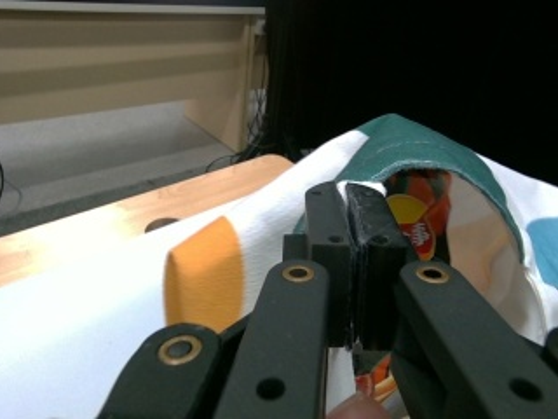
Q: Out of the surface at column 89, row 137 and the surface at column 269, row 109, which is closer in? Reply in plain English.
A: It's the surface at column 269, row 109.
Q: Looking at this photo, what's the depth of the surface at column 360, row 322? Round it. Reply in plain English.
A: Estimated at 9 cm.
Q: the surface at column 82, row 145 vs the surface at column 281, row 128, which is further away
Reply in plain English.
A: The surface at column 82, row 145 lies farther out.
